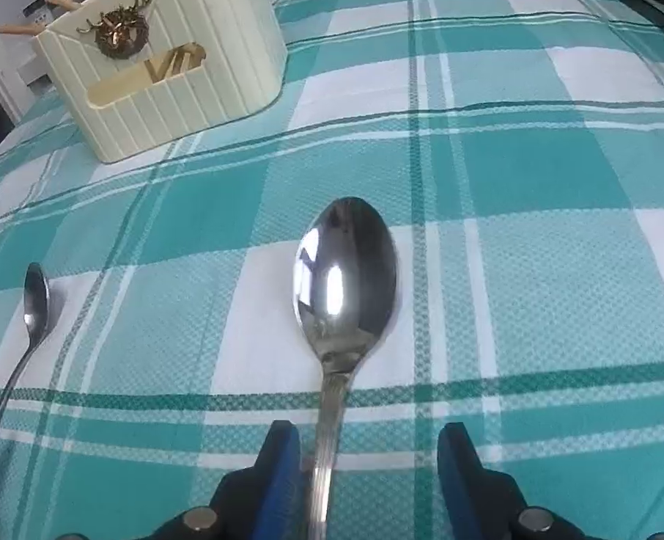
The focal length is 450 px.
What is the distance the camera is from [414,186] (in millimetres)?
209

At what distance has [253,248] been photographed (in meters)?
0.209

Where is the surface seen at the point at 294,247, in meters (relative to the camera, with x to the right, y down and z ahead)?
(-0.017, -0.010, 0.202)

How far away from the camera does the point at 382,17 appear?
38.4 cm

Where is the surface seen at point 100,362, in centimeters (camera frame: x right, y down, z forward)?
(-10.9, 4.1, 18.8)

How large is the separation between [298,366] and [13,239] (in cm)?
29.5

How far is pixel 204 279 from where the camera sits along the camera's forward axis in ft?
0.671

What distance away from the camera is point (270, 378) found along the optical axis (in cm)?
16.1

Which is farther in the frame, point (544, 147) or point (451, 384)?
point (544, 147)

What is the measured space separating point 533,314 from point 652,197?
9.4 cm

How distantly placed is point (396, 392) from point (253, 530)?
86mm

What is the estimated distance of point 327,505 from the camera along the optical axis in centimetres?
12.4

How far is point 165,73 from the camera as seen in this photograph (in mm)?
271

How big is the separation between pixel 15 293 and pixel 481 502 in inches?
11.89

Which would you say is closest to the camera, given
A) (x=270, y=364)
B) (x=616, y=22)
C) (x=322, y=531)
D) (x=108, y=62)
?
(x=322, y=531)

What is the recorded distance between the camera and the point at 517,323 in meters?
0.149

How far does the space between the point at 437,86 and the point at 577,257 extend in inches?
6.30

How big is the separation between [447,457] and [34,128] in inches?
25.37

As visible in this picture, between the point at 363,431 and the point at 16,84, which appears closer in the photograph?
the point at 363,431

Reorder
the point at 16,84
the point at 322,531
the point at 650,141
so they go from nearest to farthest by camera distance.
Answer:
1. the point at 322,531
2. the point at 650,141
3. the point at 16,84

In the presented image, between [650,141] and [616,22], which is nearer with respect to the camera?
[650,141]

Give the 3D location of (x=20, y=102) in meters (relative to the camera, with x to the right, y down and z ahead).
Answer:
(-0.661, -0.369, 0.739)

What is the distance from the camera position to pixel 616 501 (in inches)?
3.94
